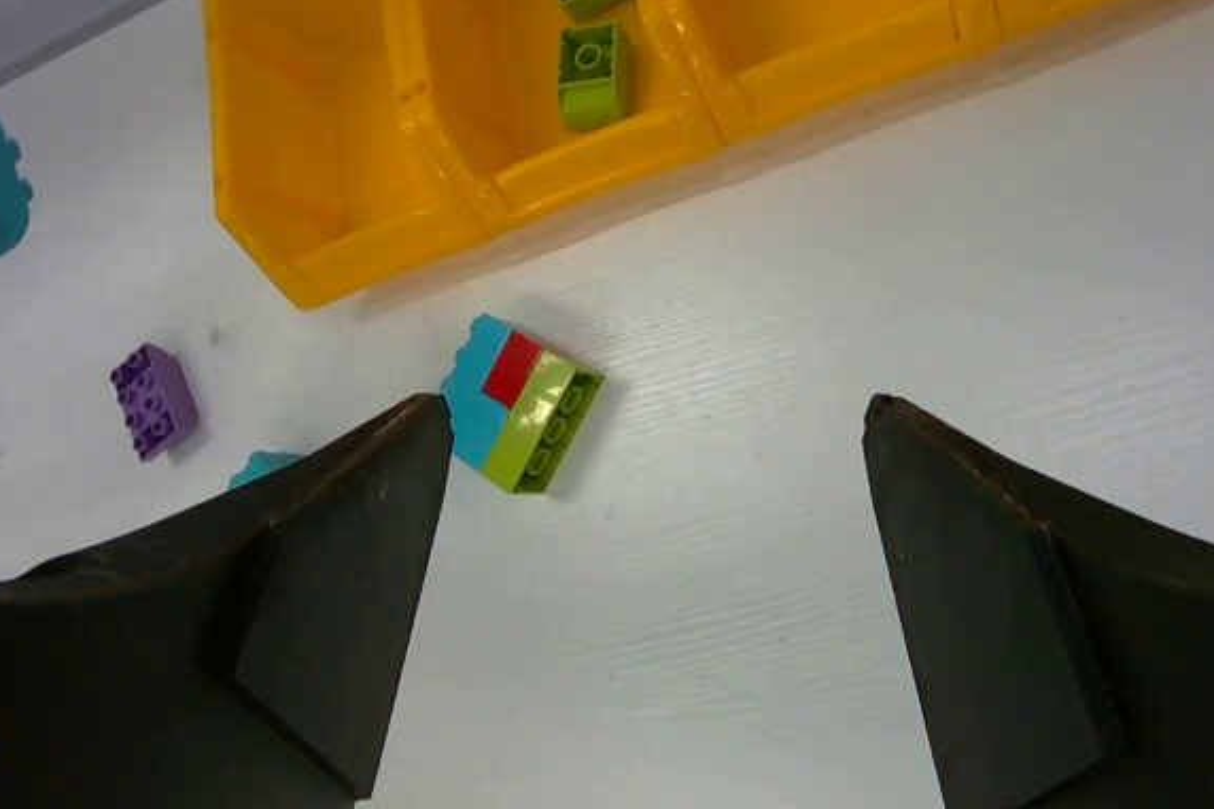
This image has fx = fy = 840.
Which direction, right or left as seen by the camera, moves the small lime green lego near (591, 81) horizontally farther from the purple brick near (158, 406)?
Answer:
Right.
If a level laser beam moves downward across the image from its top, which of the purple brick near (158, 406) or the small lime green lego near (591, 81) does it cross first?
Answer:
The small lime green lego.
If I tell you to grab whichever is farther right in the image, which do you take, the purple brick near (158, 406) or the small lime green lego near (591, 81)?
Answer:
The small lime green lego.
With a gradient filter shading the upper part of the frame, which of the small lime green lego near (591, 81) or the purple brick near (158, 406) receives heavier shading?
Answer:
The small lime green lego.
